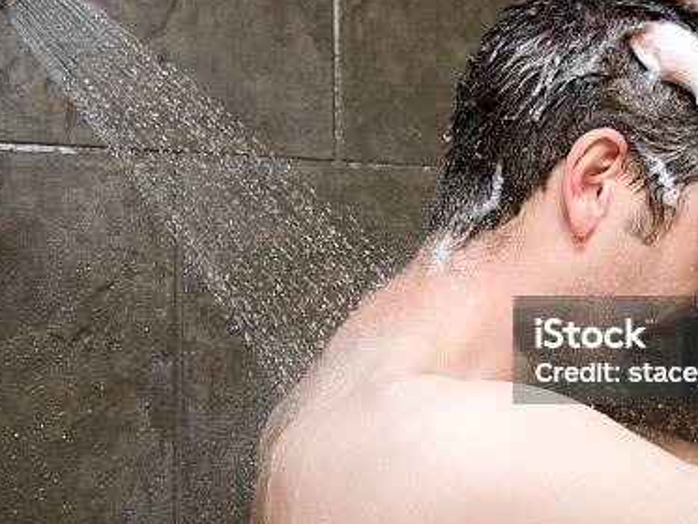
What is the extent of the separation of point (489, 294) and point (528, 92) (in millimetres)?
169

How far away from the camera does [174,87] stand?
4.89ft

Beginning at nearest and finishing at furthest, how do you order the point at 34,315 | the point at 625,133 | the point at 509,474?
the point at 509,474, the point at 625,133, the point at 34,315

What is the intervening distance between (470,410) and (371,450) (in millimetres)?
77

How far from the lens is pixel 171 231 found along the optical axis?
150 centimetres

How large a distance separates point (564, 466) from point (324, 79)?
0.79 meters

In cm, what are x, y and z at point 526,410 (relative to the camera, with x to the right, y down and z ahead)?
(12, 10, 91)

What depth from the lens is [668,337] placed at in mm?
1250

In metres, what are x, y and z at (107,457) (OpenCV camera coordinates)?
(-0.26, 0.21, 1.46)

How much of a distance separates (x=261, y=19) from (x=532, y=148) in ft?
1.91

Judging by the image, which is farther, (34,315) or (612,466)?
(34,315)

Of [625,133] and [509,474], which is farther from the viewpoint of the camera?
[625,133]

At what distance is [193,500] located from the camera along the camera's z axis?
58.5 inches

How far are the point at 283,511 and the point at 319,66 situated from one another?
0.71m

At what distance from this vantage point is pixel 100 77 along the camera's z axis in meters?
1.45

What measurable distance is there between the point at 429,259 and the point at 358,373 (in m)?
0.13

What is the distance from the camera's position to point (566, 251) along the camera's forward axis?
104 cm

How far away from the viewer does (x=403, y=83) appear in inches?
63.3

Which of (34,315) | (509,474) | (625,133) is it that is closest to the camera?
(509,474)

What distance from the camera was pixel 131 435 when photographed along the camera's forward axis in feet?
4.82

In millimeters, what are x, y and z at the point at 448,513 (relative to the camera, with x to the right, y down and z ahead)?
(66, 168, 886)

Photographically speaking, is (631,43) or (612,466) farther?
(631,43)

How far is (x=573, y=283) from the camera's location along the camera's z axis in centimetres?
105
